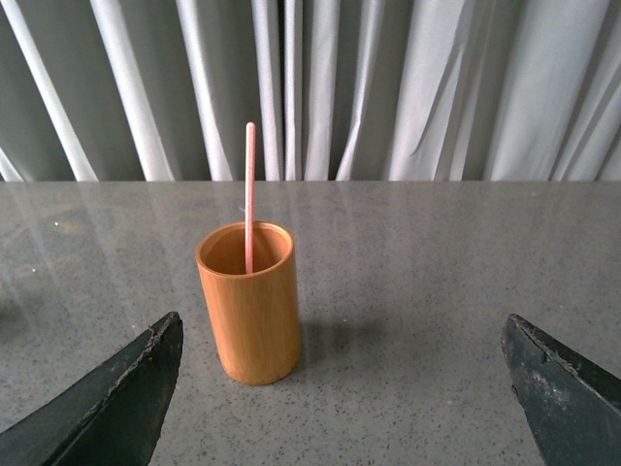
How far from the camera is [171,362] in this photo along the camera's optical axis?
91 mm

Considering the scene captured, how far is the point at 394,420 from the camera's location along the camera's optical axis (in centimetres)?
32.7

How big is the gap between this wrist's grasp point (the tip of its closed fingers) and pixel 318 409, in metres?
0.269

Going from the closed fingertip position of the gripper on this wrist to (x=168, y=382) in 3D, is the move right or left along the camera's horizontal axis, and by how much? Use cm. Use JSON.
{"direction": "left", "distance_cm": 4.1}

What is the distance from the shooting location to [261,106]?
0.651 m

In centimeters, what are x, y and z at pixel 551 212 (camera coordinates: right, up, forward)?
(38.2, 3.9, 60.8)

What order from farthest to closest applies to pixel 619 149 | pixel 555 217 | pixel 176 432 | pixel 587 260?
1. pixel 619 149
2. pixel 555 217
3. pixel 587 260
4. pixel 176 432

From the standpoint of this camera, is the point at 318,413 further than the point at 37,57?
No

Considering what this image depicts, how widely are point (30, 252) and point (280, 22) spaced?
496 millimetres

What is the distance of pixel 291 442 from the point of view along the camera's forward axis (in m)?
0.313

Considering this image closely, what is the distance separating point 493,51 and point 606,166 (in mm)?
305

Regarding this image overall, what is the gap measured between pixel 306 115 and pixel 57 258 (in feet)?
1.420

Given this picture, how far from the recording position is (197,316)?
1.423 ft

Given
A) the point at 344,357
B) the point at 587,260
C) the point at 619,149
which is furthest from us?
the point at 619,149

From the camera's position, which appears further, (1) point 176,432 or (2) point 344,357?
(2) point 344,357

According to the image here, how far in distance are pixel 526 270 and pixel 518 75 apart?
12.59 inches

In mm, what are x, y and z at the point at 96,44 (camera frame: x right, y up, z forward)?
(-349, 315, 624)

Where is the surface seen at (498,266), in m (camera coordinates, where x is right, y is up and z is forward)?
(0.243, -0.038, 0.497)

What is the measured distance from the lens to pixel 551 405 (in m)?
0.082

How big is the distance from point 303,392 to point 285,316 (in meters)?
0.078

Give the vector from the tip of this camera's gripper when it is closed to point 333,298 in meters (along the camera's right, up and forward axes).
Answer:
(0.019, -0.050, 0.354)

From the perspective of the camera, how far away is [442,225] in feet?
1.909

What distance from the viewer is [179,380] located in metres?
0.364

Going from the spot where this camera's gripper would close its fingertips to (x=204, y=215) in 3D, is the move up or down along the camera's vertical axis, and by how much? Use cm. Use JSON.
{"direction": "up", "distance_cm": 5.8}

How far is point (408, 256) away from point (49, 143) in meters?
0.688

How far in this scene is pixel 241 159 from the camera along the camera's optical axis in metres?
0.721

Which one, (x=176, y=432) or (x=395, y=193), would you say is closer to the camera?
(x=176, y=432)
